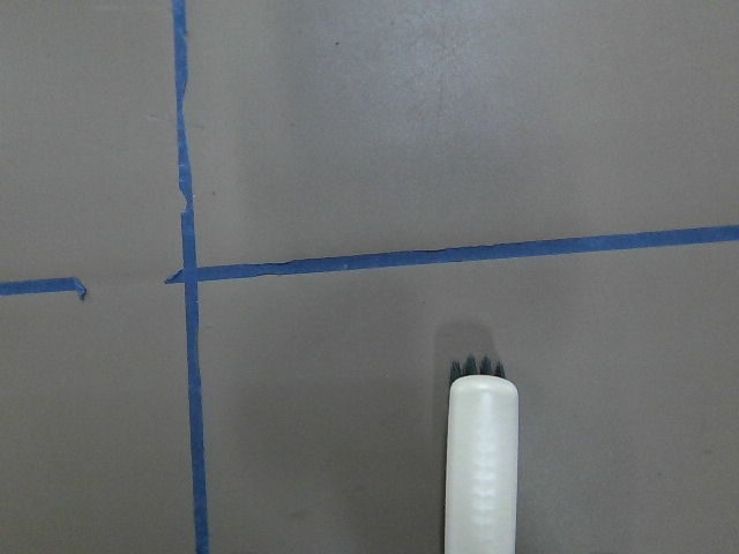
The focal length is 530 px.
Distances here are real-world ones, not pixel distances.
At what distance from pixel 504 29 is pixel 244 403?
0.316m

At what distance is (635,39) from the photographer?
35.6 centimetres

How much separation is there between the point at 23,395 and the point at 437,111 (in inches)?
14.38

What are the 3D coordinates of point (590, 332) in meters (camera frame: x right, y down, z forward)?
(0.145, 0.038, 0.353)

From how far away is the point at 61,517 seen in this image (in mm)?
388

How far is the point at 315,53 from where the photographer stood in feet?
1.245

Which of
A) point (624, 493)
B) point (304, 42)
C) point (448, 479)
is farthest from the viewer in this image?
point (304, 42)

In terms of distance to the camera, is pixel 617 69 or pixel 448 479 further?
pixel 617 69

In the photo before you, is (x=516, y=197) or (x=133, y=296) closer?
(x=516, y=197)

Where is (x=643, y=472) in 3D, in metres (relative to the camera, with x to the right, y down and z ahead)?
(0.177, 0.128, 0.346)

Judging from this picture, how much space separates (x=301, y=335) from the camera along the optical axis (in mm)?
373

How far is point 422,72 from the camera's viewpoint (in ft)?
1.217

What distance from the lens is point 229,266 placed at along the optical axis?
0.381m

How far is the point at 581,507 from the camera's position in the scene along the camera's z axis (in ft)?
1.147

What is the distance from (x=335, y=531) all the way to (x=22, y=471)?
0.775 ft

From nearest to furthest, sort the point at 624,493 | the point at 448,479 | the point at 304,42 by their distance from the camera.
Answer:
the point at 448,479 < the point at 624,493 < the point at 304,42

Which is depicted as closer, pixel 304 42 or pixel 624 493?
pixel 624 493

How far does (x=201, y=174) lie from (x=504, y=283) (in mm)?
227

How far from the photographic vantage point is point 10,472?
39.3cm

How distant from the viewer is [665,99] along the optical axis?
0.353 m

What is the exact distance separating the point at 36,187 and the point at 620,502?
468mm

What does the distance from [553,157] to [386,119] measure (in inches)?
4.60

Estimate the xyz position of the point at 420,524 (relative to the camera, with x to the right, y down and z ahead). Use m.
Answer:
(0.034, 0.168, 0.360)
